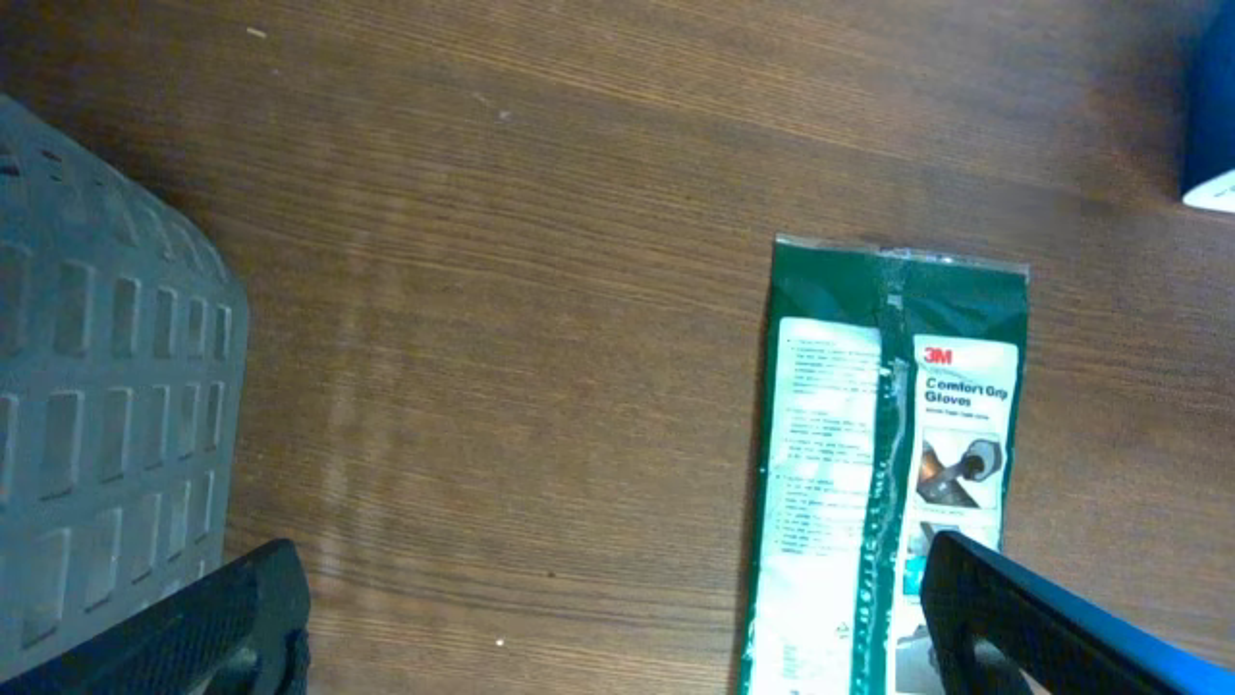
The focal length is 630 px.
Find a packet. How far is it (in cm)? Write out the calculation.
Location: (898, 325)
Edges: (760, 465), (1007, 483)
Span in pixels = √((1007 - 760)² + (483 - 465)²) = 248 px
Actual span ≈ 12.9 cm
Depth = focal length · actual span / span in pixels = 630 · 12.9 / 248 = 32.8 cm
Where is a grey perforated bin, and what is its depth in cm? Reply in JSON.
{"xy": [122, 296], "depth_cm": 19.8}
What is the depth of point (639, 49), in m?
0.331
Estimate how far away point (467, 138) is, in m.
0.321
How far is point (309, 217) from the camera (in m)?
0.312
